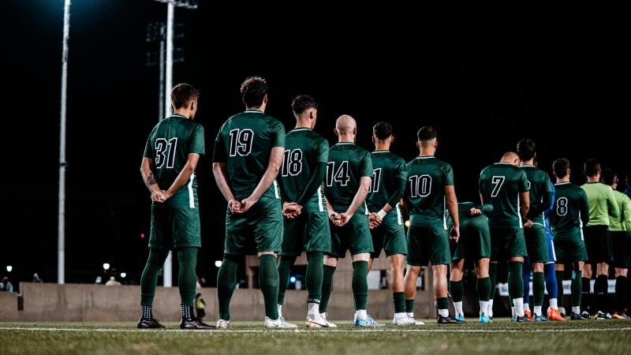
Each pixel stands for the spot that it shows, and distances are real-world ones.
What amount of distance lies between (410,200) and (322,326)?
291cm

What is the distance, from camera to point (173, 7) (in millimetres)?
29594

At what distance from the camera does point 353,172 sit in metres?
9.78

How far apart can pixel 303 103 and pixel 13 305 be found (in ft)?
31.0

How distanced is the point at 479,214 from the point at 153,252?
528 cm

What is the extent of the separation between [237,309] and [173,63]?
44.0 feet

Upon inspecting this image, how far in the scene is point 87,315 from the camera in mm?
16891

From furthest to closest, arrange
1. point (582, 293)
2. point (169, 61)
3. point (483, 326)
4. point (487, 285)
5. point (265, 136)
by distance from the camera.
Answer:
point (169, 61), point (582, 293), point (487, 285), point (483, 326), point (265, 136)

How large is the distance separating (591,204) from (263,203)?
804cm

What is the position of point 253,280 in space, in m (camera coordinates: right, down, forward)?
(-1.95, 3.25, 26.69)

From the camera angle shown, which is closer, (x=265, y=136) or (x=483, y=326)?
(x=265, y=136)

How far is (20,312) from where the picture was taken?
1605 centimetres

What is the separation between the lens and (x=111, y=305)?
17.5 m

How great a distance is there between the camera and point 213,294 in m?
20.5

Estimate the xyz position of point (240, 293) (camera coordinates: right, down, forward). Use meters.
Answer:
(-1.76, 2.75, 20.00)

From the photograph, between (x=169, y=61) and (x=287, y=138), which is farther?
(x=169, y=61)

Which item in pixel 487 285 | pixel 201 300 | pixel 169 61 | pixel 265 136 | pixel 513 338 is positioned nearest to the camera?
pixel 513 338

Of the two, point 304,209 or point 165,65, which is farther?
point 165,65

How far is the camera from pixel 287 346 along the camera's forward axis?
17.4 ft

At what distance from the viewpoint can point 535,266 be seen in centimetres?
1266

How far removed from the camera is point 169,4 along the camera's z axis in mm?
29016

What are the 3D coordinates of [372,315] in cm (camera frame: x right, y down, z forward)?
(142, 343, 2105)

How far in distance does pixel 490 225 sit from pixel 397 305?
230 centimetres
